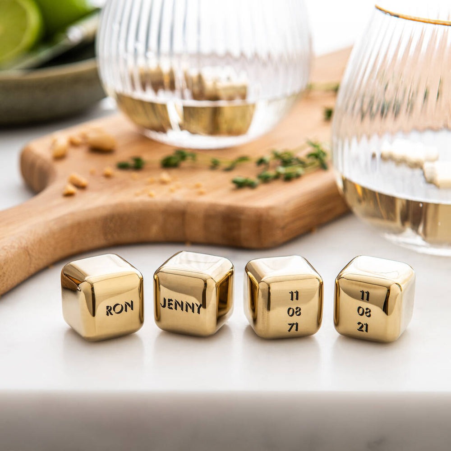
Determine whether the engraved gold cube at pixel (x=102, y=297) is wider than 2 inches. -> no
real length of the scattered nut crumb at pixel (x=100, y=140) in inches? -> It comes to about 0.6 inches.
Tell me which of the engraved gold cube at pixel (x=102, y=297) and the scattered nut crumb at pixel (x=100, y=140) is more distant from the lens. -> Probably the scattered nut crumb.
Is the polished gold cube at pixel (x=374, y=299) small enough across to fit a 0.5 inches opening? -> no
Ignore everything else; how wide is the scattered nut crumb at pixel (x=100, y=140) in inches? -> Somewhere near 0.4 inches.
From this photo, how wide is the gold ice cube at pixel (x=193, y=293) in inches? -> It's about 1.2 inches across.
Give me the depth of the gold ice cube at pixel (x=193, y=293). I need it in inches. -> Close to 14.1 inches.
